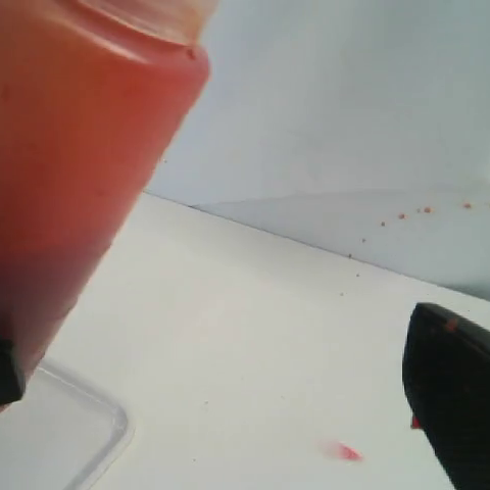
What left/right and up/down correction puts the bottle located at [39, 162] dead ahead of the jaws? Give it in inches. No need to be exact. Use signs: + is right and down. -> [-1, -2]
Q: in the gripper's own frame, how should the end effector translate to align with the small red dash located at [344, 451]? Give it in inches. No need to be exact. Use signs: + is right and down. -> [5, 9]
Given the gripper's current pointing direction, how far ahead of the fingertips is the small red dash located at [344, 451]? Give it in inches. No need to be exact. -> 8
